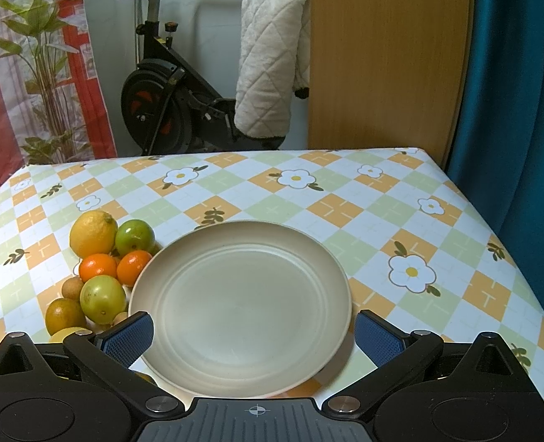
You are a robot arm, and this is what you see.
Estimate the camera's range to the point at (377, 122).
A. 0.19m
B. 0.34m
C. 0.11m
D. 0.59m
D
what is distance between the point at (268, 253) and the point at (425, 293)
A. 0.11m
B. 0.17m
B
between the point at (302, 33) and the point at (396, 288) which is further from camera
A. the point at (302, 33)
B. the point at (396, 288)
A
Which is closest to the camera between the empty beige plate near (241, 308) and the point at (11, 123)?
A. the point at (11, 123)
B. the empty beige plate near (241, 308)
B
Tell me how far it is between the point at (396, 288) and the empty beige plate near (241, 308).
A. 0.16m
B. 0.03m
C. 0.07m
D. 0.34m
A
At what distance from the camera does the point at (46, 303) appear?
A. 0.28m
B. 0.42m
A
